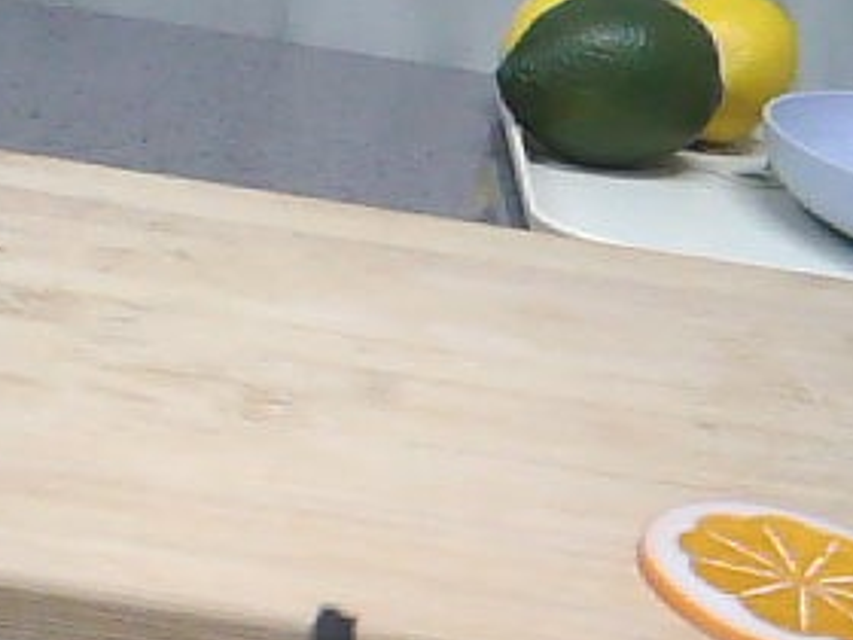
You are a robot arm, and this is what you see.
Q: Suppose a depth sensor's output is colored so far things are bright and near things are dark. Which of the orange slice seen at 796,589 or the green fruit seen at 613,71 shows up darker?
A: the orange slice
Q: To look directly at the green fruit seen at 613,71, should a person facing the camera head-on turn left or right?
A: left
